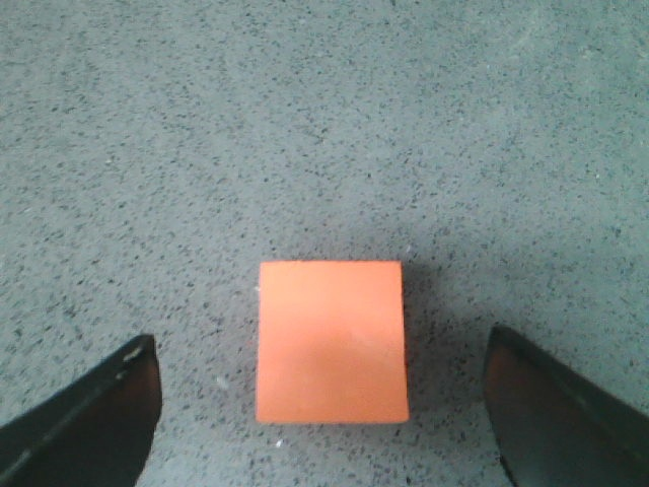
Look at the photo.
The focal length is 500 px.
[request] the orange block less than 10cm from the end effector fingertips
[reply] Yep
